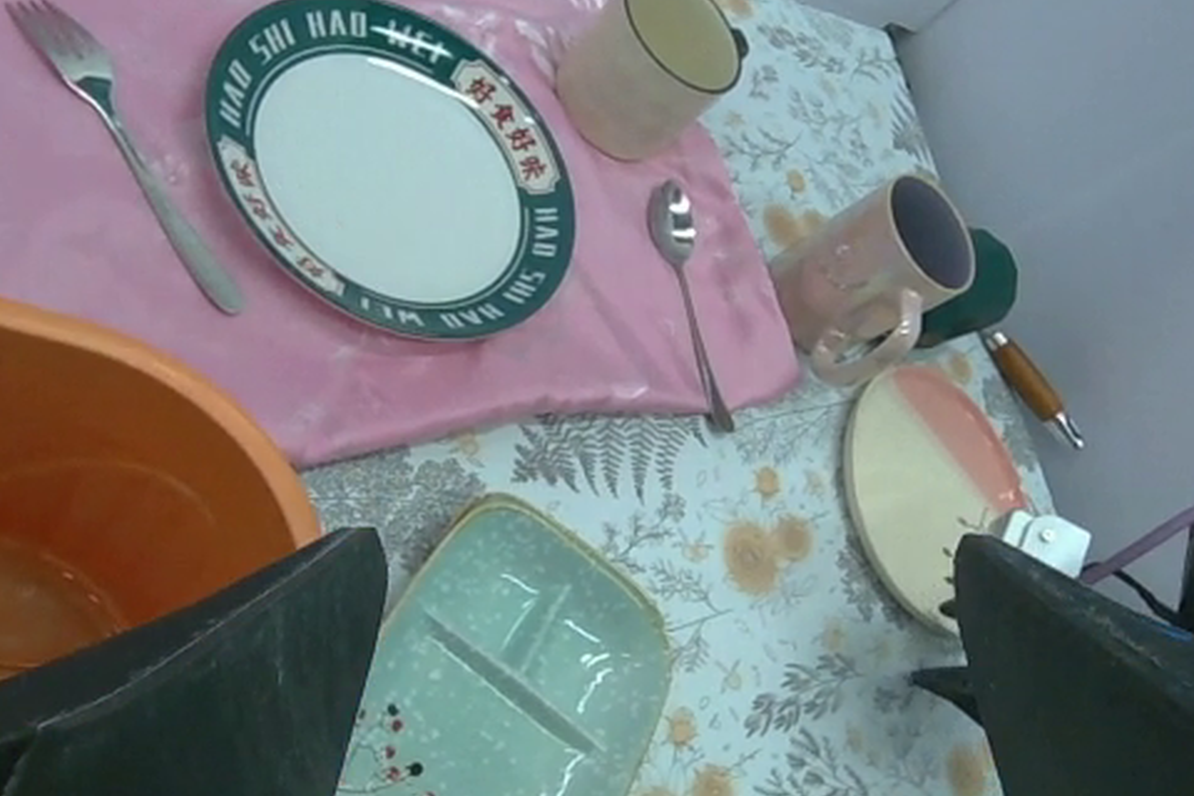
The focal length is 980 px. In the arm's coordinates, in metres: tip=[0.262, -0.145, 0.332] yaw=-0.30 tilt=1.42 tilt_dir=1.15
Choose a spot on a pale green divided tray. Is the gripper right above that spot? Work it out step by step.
Pale green divided tray: at (513, 700)
Where the gripper would land: (157, 786)
Gap right in the picture ≈ 0.133 m
Gap up in the picture ≈ 0.048 m
Picture right, in the arm's axes = (cos(yaw), sin(yaw)) = (cos(-0.30), sin(-0.30)) = (0.955, -0.296)
Picture up, in the arm's axes = (-sin(yaw), cos(yaw)) = (0.296, 0.955)
Move = gap right × picture right + gap up × picture up = 0.133 × (0.955, -0.296) + 0.048 × (0.296, 0.955) = (0.141, 0.006) m
Target = tip + move = (0.262, -0.145) + (0.141, 0.006) = (0.403, -0.139) m
Distance to move = √(0.141² + 0.006²) = 0.141 m
Lined up (within 0.02 m)? 0.141 ≥ 0.02, so no
